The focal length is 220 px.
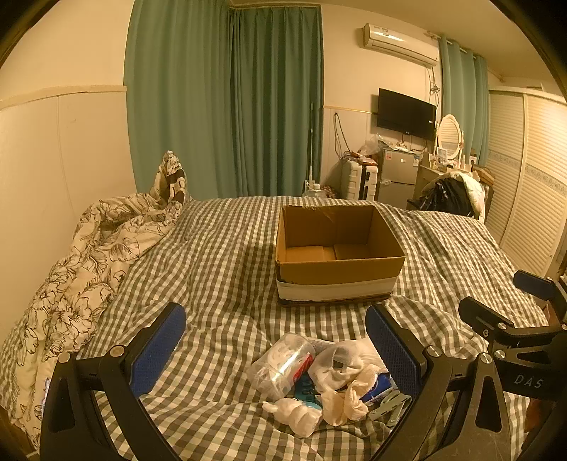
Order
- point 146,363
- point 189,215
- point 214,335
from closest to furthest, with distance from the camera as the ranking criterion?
point 146,363 < point 214,335 < point 189,215

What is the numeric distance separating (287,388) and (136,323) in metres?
0.253

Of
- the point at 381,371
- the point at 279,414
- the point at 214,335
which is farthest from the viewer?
the point at 214,335

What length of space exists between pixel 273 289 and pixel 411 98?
8.128 ft

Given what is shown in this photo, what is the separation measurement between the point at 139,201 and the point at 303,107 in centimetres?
201.4

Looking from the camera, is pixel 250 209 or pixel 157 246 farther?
pixel 250 209

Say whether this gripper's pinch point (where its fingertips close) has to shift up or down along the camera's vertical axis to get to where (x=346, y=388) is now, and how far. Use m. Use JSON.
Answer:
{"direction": "down", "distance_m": 0.148}

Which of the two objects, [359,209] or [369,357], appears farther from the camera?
[359,209]

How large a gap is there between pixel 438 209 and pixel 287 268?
1.421 meters

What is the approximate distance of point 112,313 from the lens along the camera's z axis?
13.10 inches

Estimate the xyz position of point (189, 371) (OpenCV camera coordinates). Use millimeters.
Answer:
(-125, 189, 261)

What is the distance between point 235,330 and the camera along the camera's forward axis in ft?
1.124

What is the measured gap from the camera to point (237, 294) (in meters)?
0.416

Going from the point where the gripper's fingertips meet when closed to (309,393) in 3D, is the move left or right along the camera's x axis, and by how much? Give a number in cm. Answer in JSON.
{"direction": "right", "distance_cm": 4.6}

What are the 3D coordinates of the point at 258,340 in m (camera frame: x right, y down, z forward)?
(-0.028, 0.160, 0.330)

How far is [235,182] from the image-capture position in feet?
7.774

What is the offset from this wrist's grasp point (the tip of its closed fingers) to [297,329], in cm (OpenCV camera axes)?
(3.8, 11.4, 22.4)

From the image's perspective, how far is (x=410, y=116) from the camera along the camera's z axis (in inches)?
67.09

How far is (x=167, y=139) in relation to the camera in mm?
967

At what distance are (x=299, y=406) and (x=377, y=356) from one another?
0.119m

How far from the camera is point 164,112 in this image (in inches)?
34.90

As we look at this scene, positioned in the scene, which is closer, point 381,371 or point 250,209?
point 381,371

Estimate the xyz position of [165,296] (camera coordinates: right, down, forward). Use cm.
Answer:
(-21.1, 10.3, 37.4)

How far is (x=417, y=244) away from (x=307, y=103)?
202.9cm

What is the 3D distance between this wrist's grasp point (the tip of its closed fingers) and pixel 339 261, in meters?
0.213

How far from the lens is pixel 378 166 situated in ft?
5.908

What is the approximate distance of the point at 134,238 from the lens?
1.470 feet
